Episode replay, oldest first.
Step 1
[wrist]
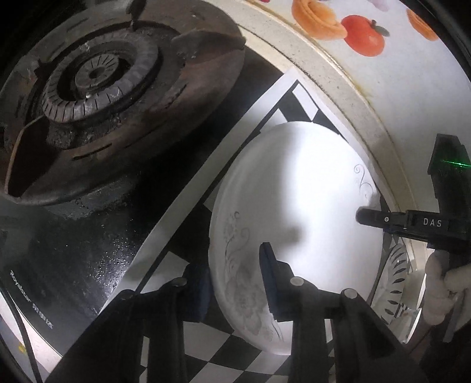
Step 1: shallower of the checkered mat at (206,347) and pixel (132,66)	pixel (132,66)
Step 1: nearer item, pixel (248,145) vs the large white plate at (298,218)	pixel (248,145)
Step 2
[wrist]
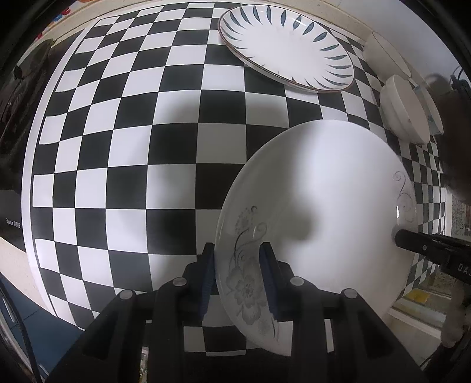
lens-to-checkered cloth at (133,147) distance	14.7 cm
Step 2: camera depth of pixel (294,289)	6.9 cm
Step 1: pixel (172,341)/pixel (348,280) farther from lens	pixel (348,280)
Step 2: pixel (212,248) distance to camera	10.7 cm
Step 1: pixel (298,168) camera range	15.8 cm
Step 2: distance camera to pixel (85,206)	13.8 cm
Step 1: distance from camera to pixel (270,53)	19.3 cm
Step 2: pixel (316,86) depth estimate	16.9 cm
